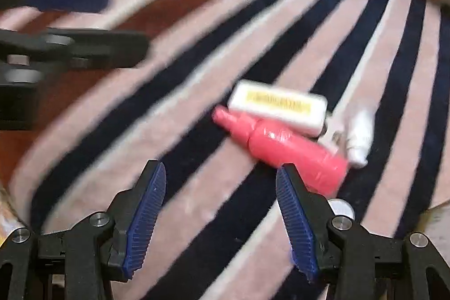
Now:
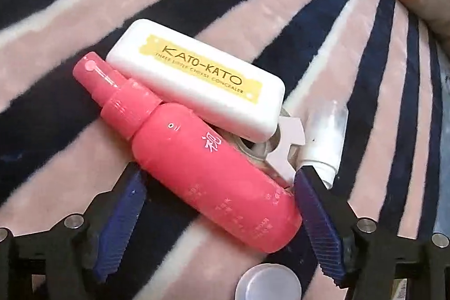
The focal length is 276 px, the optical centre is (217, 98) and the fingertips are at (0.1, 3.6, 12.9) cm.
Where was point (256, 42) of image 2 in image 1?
[310, 78]
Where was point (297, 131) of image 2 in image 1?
[338, 126]
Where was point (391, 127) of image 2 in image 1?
[422, 111]
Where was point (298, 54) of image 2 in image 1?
[339, 77]
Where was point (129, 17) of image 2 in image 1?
[234, 80]
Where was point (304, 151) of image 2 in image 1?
[344, 138]
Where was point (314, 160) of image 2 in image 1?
[351, 144]
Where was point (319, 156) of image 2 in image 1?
[355, 141]
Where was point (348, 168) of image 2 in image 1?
[384, 143]
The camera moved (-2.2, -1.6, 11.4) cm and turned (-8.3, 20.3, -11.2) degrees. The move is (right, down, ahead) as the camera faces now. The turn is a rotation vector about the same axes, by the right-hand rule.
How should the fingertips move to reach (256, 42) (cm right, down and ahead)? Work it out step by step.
Match in image 1: (310, 78)
Lens distortion: too large to triangulate
Depth by eye ≈ 17.6 cm
Right of the camera ≈ 2.6 cm
Down from the camera ≈ -3.7 cm
From the fingertips = (right, down, depth) − fingertips = (2.6, -3.7, 17.6) − (0.1, 3.6, 12.9) = (2.5, -7.3, 4.7) cm
Between the fingers? no
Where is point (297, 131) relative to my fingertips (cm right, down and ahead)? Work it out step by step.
Match in image 1: (338, 126)
Lens distortion: too large to triangulate
Depth by eye ≈ 14.0 cm
Right of the camera = (x − centre x) × depth ÷ focal length = (297 − 217) × 14.0 ÷ 276 = 4.1 cm
Down from the camera = (y − centre y) × depth ÷ focal length = (131 − 98) × 14.0 ÷ 276 = 1.7 cm
From the fingertips = (right, down, depth) − fingertips = (4.1, 1.7, 14.0) − (0.1, 3.6, 12.9) = (4.0, -1.9, 1.1) cm
Between the fingers? no
